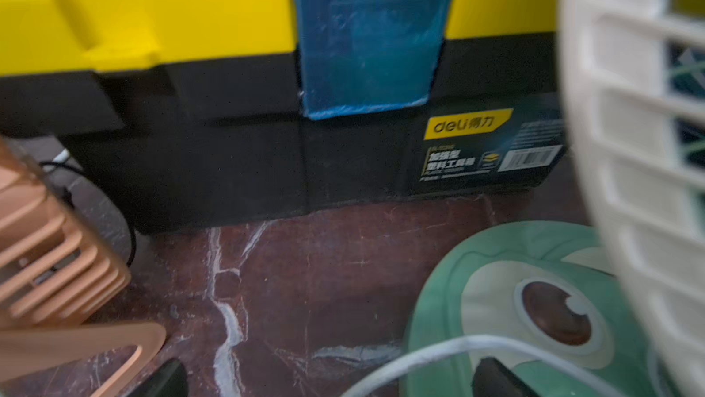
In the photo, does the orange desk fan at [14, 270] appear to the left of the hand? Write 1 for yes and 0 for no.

1

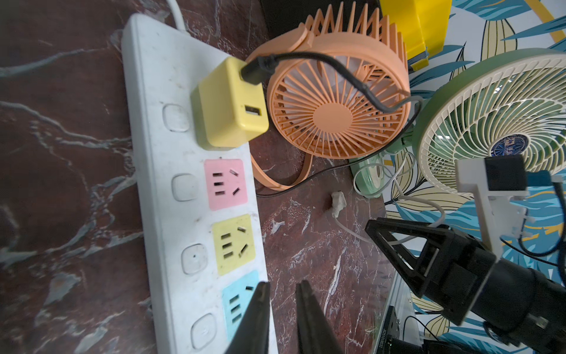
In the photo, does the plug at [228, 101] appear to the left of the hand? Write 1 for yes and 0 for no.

1

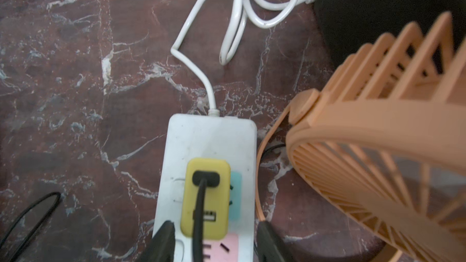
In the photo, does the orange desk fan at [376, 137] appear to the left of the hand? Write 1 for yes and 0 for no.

0

